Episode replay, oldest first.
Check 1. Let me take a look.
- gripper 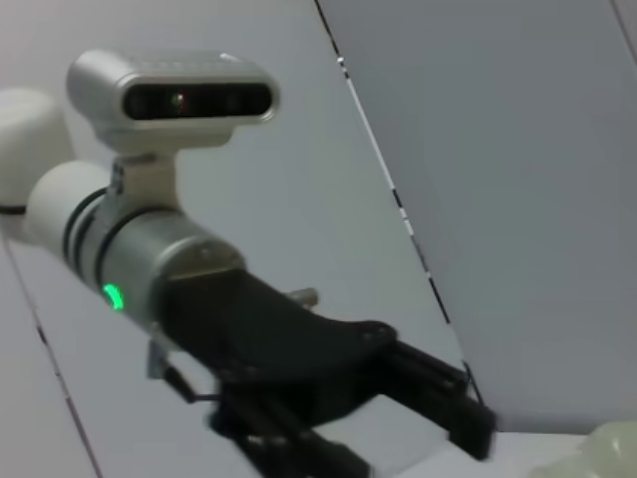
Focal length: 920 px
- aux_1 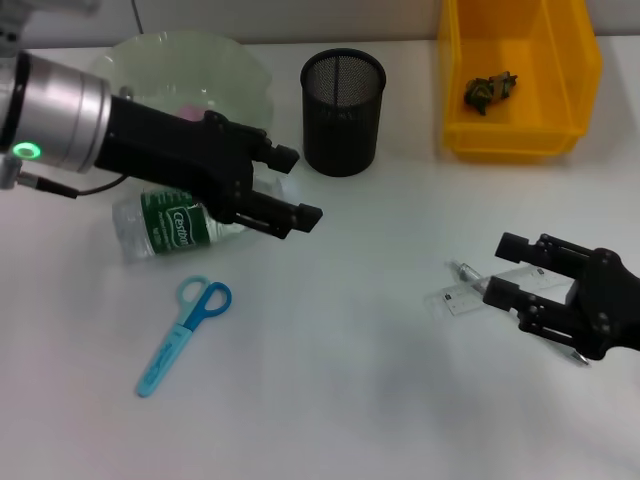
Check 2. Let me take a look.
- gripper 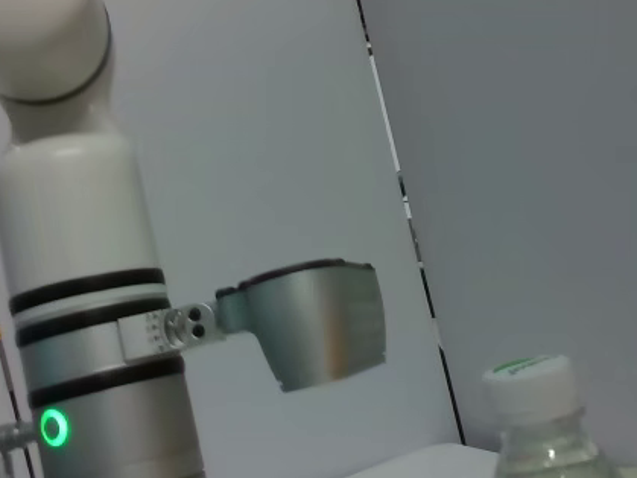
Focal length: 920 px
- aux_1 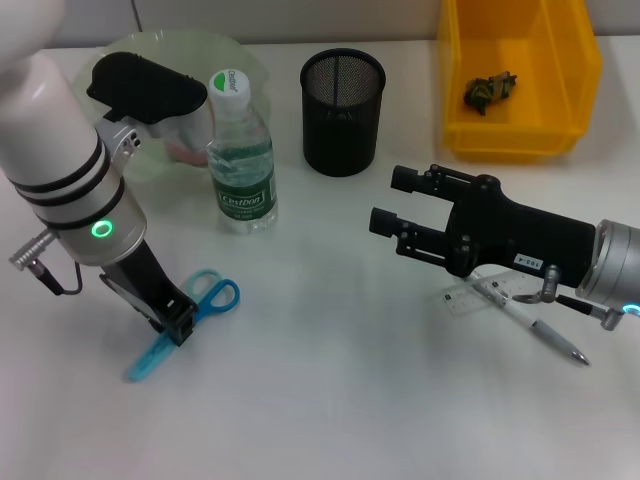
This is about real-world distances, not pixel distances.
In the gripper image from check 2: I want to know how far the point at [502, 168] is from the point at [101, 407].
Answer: about 485 mm
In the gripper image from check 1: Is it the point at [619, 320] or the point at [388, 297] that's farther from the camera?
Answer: the point at [388, 297]
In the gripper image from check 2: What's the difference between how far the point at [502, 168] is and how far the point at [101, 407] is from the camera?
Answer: about 405 mm
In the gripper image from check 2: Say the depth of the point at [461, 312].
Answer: about 880 mm
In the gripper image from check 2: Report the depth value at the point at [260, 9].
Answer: about 880 mm
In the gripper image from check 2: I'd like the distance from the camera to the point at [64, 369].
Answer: about 360 mm
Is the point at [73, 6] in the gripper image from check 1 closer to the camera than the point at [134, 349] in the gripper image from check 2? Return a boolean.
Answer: false
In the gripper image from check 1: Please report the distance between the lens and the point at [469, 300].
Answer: about 967 mm
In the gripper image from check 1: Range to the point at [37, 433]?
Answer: about 858 mm
